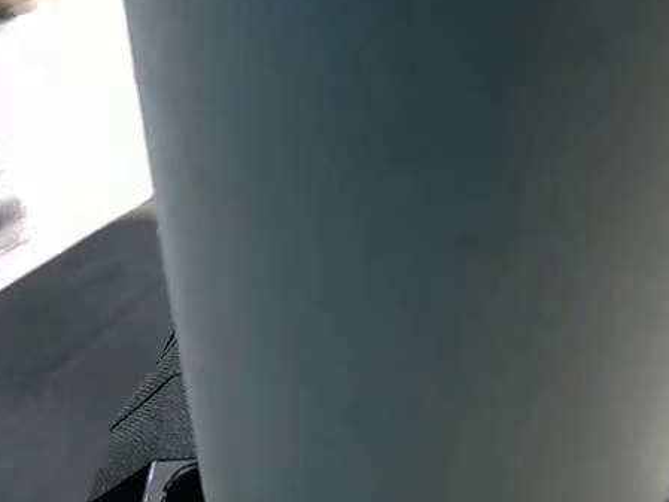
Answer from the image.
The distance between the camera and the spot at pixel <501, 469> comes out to 0.049 m.
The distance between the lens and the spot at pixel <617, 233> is 0.041 m.
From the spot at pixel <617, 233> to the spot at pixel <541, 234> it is 0.005 m.
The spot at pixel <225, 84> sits 0.040 m from the camera.
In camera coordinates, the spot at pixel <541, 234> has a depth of 0.040 m.
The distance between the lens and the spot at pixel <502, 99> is 0.036 m.
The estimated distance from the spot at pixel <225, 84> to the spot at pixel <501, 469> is 0.037 m.
